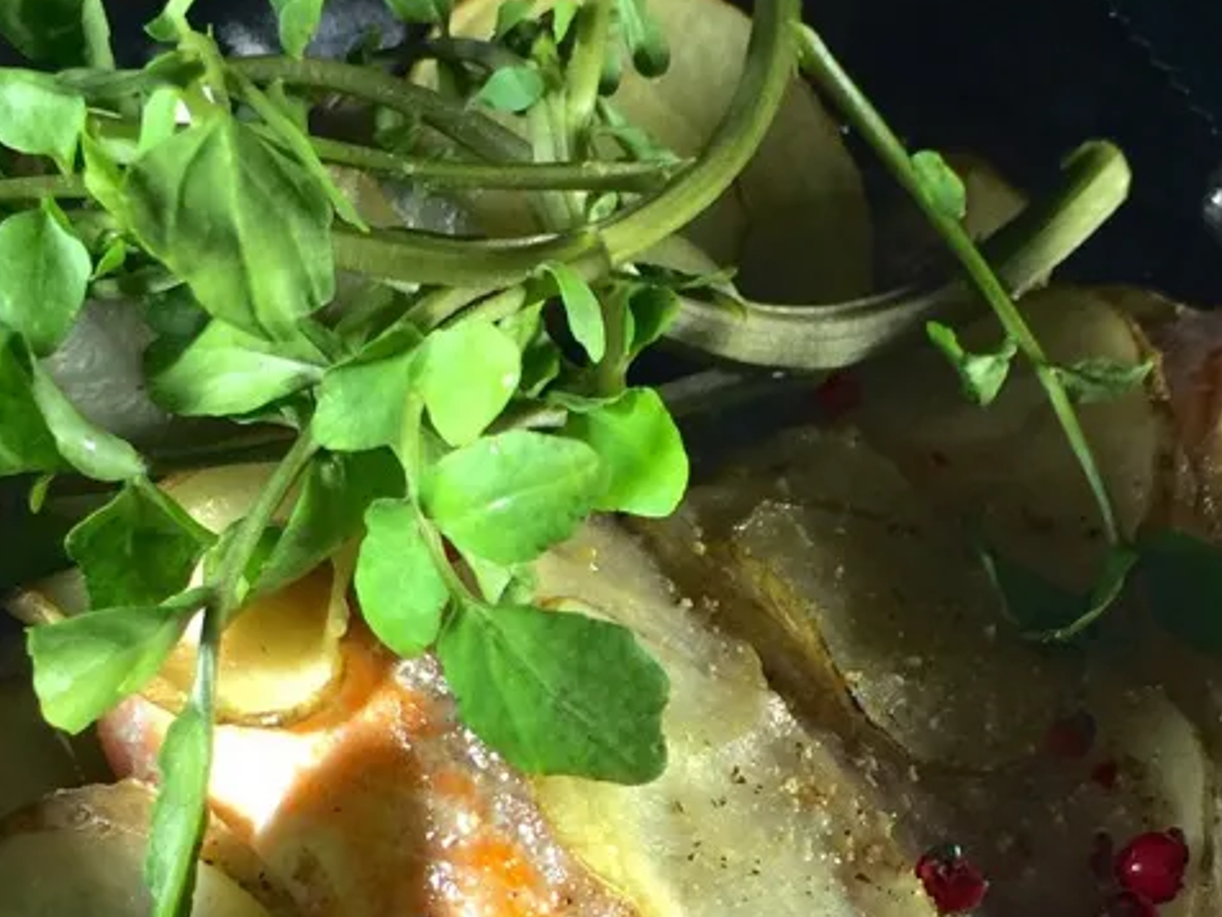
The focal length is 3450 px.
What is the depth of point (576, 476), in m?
0.266
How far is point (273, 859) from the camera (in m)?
0.318
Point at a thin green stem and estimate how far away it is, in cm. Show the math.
Position in the image: (961, 255)
Edge pixels: (802, 24), (1120, 543)
Size in the image = √((1120 - 802)² + (543 - 24)²) = 609 px
Actual size ≈ 5.3 cm
Depth = focal length · actual size / size in the image = 3450 · 5.3 / 609 = 30.0 cm
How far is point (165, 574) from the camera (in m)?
0.279
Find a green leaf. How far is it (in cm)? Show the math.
Position in the image: (558, 692)
Edge pixels: (440, 633), (666, 746)
Size in the image = √((666 - 440)² + (746 - 633)²) = 253 px
Actual size ≈ 2.0 cm
Depth = focal length · actual size / size in the image = 3450 · 2.0 / 253 = 27.3 cm
